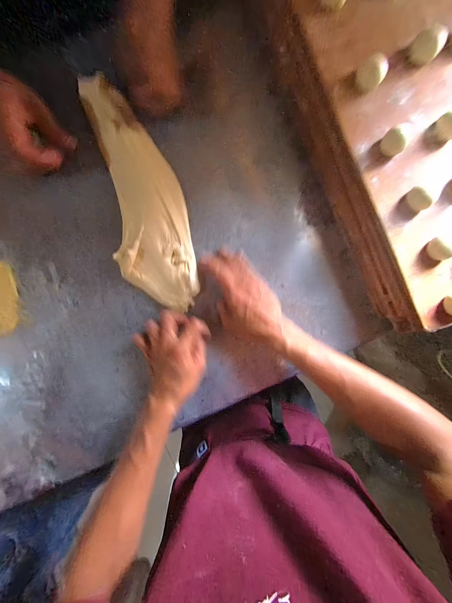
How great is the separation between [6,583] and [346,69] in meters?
0.94

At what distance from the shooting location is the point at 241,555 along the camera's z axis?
0.614 ft

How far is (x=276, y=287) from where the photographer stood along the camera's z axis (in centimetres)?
35.3

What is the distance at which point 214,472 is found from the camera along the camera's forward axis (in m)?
0.30

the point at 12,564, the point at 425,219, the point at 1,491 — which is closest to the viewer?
the point at 425,219

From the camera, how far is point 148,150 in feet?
1.09

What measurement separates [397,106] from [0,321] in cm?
64.8

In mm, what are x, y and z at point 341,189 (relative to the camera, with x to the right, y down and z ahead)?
(177, -171, 328)

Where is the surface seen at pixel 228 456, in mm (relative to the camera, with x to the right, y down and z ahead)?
(4, 235, 325)

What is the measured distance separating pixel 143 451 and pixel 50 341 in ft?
0.73

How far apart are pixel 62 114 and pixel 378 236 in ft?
1.61

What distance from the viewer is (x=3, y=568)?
359 mm

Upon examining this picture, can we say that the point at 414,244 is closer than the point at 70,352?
Yes

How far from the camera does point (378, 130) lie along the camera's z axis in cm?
29.1

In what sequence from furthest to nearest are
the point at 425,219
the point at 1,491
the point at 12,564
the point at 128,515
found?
the point at 12,564, the point at 1,491, the point at 425,219, the point at 128,515

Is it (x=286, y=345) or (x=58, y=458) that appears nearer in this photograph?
(x=286, y=345)

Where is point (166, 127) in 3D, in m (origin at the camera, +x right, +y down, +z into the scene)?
(-0.094, -0.275, 0.337)

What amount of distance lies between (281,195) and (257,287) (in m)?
0.17

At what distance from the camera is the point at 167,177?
1.101 feet

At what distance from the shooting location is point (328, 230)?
364 millimetres

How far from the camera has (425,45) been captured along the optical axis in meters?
0.28

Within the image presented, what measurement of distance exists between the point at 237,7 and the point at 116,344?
0.51 m
